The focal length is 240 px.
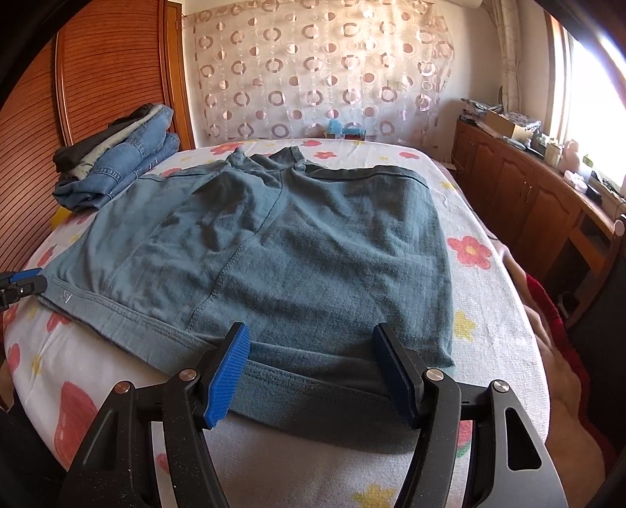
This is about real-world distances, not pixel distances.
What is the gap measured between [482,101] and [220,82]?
2.228m

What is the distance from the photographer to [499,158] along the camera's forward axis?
1090mm

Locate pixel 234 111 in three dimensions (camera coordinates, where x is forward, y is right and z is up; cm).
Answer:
(178.8, -67.4, 135.5)

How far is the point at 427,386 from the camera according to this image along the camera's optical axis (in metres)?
0.070

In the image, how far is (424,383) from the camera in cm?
7.1

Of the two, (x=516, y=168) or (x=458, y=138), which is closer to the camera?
(x=516, y=168)

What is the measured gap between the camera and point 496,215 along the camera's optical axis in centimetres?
119.4

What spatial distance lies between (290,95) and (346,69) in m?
0.492

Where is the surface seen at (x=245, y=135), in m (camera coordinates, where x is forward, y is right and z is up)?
(1.936, -0.593, 1.169)

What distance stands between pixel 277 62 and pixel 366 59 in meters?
0.697

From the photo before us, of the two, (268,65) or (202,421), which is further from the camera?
(268,65)

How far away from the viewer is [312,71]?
1498 mm

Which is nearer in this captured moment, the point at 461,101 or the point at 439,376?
the point at 439,376

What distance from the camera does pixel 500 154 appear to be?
42.22 inches

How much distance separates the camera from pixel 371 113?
167.9 cm

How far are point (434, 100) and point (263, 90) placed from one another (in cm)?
138.8

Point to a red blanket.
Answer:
(547, 308)

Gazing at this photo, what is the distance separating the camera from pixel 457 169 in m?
1.661
